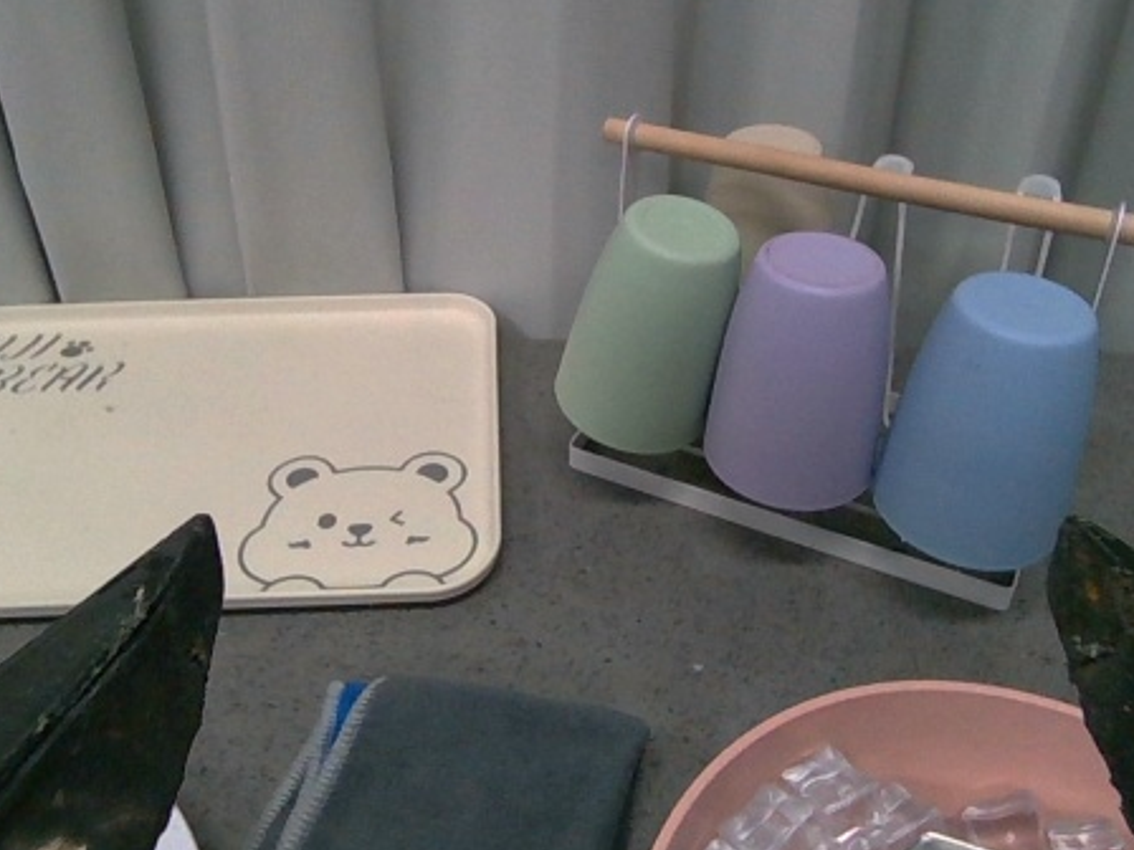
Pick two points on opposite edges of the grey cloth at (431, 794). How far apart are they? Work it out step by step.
Real span ≈ 13.2 cm
Endpoints: (277, 794), (629, 794)
Span in pixels = 629 − 277 = 352 px
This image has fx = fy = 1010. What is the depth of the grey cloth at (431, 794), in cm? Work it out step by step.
Distance from the camera = focal length × real span ÷ span in pixels = 1010 × 13.2 ÷ 352 = 37.9 cm
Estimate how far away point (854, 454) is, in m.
0.44
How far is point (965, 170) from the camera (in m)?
0.63
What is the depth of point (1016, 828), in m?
0.33
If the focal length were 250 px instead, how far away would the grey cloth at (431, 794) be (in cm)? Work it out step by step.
Distance from the camera = focal length × real span ÷ span in pixels = 250 × 13.2 ÷ 352 = 9.4 cm
